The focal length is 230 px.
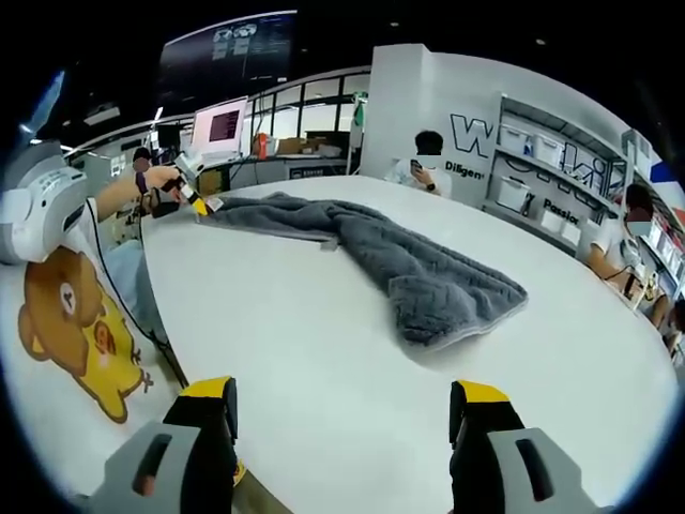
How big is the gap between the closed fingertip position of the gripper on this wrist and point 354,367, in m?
0.080

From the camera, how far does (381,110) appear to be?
2.272 m

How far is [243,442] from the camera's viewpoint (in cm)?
12.4

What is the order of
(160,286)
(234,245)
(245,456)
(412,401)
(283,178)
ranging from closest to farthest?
(245,456), (412,401), (160,286), (234,245), (283,178)

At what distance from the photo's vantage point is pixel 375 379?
19.1 cm

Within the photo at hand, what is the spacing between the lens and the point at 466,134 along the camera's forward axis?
200.8 centimetres

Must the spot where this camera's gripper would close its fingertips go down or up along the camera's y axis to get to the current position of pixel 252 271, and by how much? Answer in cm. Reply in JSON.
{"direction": "up", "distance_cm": 6.0}

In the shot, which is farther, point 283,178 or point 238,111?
point 283,178

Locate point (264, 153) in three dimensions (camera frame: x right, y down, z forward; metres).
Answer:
(-0.879, -1.336, 2.133)

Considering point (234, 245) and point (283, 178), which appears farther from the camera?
point (283, 178)

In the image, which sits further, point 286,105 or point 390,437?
point 286,105

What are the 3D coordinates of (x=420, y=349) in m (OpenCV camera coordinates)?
(0.081, 0.081, 0.224)

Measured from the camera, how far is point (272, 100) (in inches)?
154.34

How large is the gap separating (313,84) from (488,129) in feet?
11.086

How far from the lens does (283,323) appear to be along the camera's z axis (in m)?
0.239

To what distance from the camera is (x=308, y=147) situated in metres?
2.769

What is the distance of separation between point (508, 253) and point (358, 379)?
0.575 m

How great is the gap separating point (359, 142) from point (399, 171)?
3.589 feet

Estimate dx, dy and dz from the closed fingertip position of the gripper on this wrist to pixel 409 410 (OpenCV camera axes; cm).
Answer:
(4.4, 6.2, 3.6)

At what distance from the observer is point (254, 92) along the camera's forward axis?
3797 millimetres

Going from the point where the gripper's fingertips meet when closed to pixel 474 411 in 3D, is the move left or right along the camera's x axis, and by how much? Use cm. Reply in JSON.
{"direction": "right", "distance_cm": 4.2}

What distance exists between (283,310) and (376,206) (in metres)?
0.531

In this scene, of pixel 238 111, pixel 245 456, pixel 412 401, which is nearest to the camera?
pixel 245 456

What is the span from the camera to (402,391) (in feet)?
0.593

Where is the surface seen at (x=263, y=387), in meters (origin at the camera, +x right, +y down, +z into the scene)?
(-0.070, 0.098, 0.171)

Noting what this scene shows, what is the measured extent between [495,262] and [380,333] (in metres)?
0.378

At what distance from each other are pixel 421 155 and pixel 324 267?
1582 millimetres
